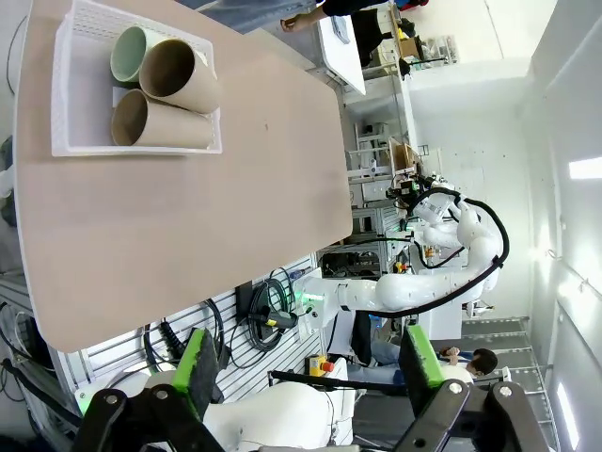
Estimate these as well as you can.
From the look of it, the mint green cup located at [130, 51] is 16.8 in from the camera.
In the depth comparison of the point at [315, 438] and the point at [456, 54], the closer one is the point at [315, 438].
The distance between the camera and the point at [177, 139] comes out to 18.5 in.
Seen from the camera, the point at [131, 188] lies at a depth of 18.8 in.
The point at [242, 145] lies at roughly 28.9 in from the camera.
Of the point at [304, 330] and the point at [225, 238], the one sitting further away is the point at [304, 330].
